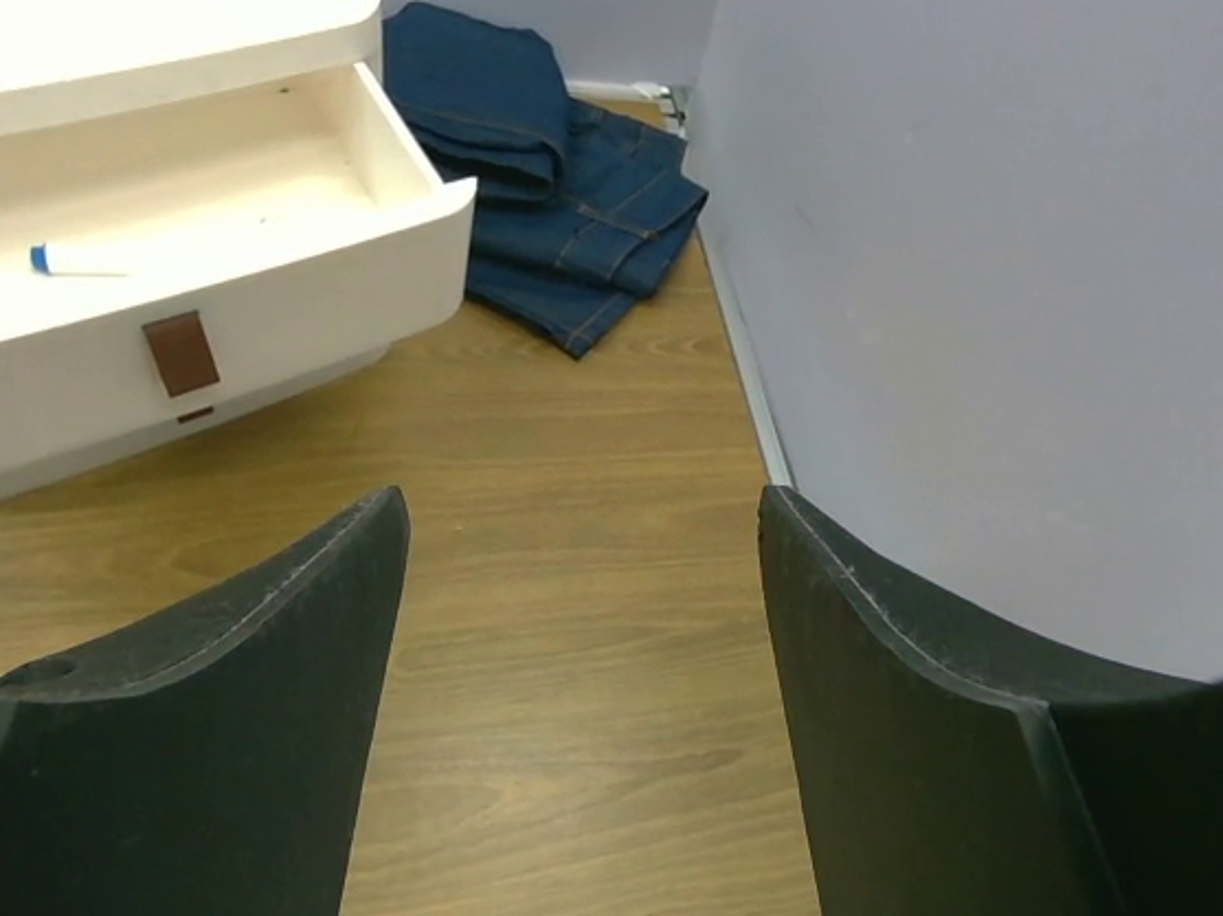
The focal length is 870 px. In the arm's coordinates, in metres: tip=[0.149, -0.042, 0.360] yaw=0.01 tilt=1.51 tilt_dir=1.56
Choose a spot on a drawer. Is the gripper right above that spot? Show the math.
Drawer: pixel (279, 211)
Where the gripper would land: (472, 847)
Gap right in the image ~ -0.124 m
Gap up in the image ~ 0.255 m
Image right, in the arm's axes = (cos(yaw), sin(yaw)) = (cos(0.01), sin(0.01)) = (1.000, 0.010)
Image up, in the arm's axes = (-sin(yaw), cos(yaw)) = (-0.010, 1.000)
Move = gap right * image right + gap up * image up = -0.124 * (1.000, 0.010) + 0.255 * (-0.010, 1.000) = (-0.127, 0.254) m
New position = tip + move = (0.149, -0.042) + (-0.127, 0.254) = (0.022, 0.212) m
Distance to move = sqrt((-0.127)**2 + 0.254**2) = 0.284 m
Lined up (within 0.02 m)? 0.284 >= 0.02, so no
